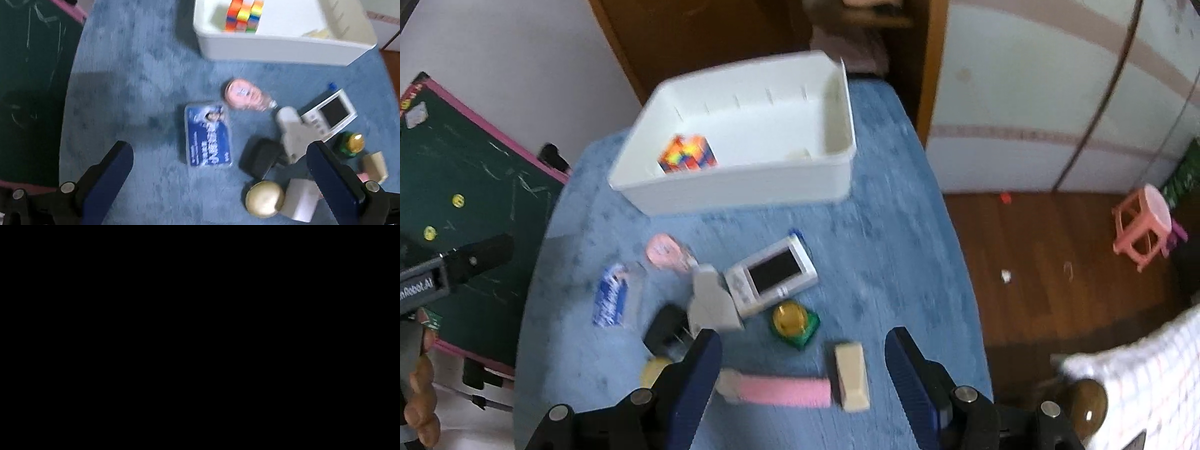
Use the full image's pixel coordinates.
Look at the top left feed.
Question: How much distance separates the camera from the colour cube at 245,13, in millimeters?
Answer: 313

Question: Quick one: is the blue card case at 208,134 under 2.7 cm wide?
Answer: No

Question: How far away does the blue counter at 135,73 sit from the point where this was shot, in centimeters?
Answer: 32.3

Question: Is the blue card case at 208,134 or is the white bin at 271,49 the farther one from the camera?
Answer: white bin

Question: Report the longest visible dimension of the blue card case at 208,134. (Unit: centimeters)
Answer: 8.2

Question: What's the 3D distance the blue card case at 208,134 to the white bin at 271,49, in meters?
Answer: 0.153

